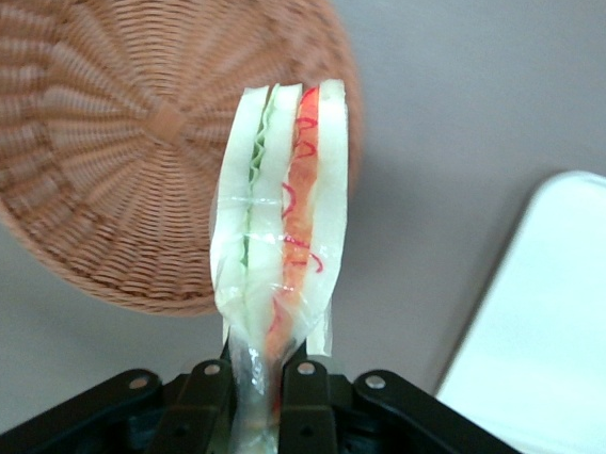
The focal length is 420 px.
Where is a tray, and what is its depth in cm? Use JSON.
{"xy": [568, 314], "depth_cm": 35.7}
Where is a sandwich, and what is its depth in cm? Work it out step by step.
Location: (282, 226)
Opposite edges: (210, 257), (338, 273)
Size in pixels = √((338 - 210)² + (273 - 257)²) = 129 px
Physical size ≈ 4.3 cm
Depth = focal length · physical size / size in pixels = 420 · 4.3 / 129 = 14.0 cm
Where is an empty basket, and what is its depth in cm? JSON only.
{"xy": [97, 103], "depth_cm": 32.8}
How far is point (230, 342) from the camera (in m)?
0.13
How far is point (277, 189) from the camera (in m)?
0.14
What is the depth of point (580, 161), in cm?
32.2
